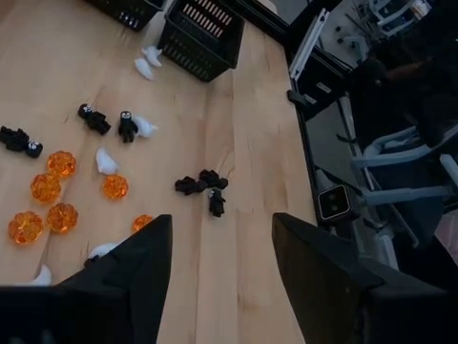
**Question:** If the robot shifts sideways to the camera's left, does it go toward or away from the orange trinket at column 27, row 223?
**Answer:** toward

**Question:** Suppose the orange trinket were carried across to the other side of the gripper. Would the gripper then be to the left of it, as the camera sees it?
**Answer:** yes

